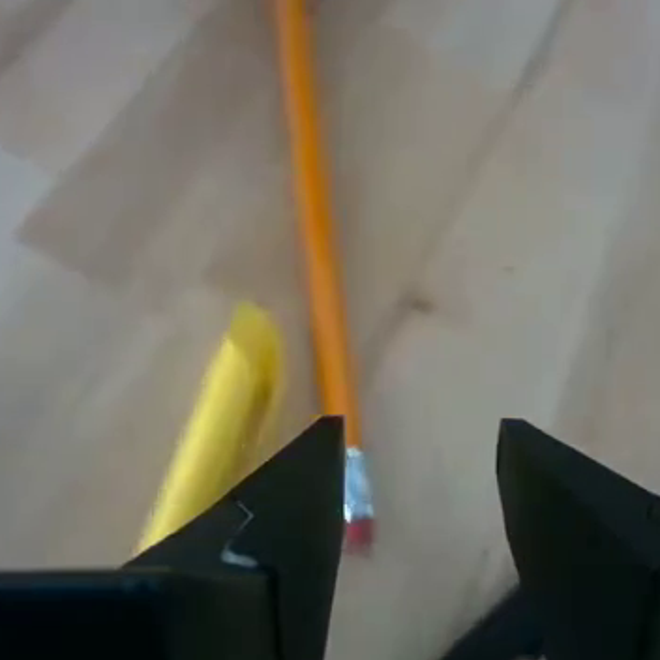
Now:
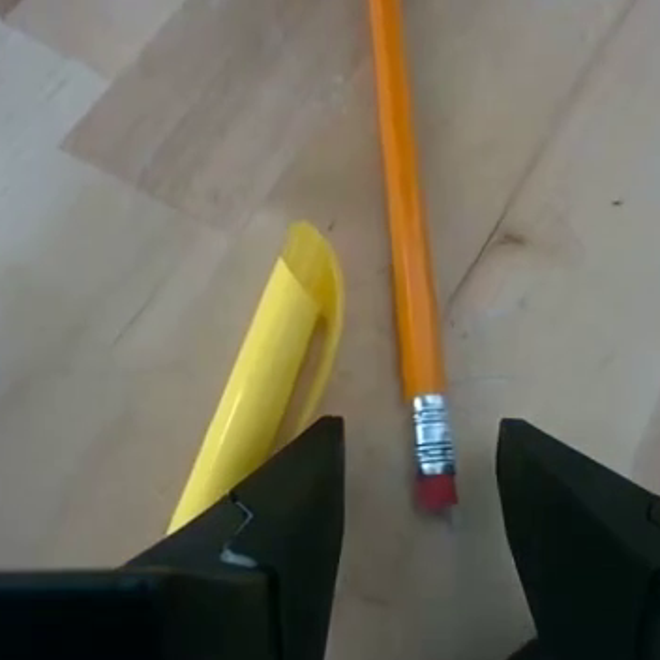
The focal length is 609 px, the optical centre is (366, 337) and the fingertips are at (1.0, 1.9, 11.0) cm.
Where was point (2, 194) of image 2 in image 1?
out of view
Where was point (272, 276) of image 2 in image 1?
[219, 350]
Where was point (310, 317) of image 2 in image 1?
[253, 386]
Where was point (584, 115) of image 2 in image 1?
[478, 194]
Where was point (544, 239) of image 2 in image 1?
[446, 303]
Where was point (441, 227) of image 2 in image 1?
[355, 298]
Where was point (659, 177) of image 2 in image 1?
[543, 245]
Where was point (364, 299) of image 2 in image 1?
[292, 366]
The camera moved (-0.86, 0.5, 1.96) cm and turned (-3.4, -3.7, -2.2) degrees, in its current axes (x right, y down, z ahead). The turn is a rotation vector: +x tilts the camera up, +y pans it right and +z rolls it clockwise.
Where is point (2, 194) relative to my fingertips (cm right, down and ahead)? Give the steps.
Same point in image 1: out of view, so can't triangulate
Depth ≈ 12.3 cm
Right of the camera = (x - centre x) × depth / focal length = (2 - 366) × 12.3 / 609 = -7.4 cm
Down from the camera = (y - centre y) × depth / focal length = (194 - 337) × 12.3 / 609 = -2.9 cm
From the fingertips = (right, down, depth) - fingertips = (-7.4, -2.9, 12.3) - (1.0, 1.9, 11.0) = (-8.4, -4.8, 1.3) cm
Between the fingers? no
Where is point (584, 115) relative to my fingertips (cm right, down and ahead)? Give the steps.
Same point in image 1: (478, 194)
Lens distortion: small
Corrected for the turn = (478, 194) rotated by (3.4, 3.7, 2.2) degrees = (528, 158)
Disparity in x = 528 - 584 = -56 px
Pixels from centre = 528 - 366 = 162 px
Depth = (focal length × move right - pixels from centre × move ahead) / disparity = (609 × (-0.86) - 162 × 1.96) / (-56) = (-523.74 - 317.52) / (-56) = -841.26 / (-56) = 15.0 cm
Right of the camera = (x - centre x) × depth / focal length = (584 - 366) × 15.0 / 609 = 5.4 cm
Down from the camera = (y - centre y) × depth / focal length = (115 - 337) × 15.0 / 609 = -5.5 cm
From the fingertips = (right, down, depth) - fingertips = (5.4, -5.5, 15.0) - (1.0, 1.9, 11.0) = (4.4, -7.4, 4.0) cm
Between the fingers? no
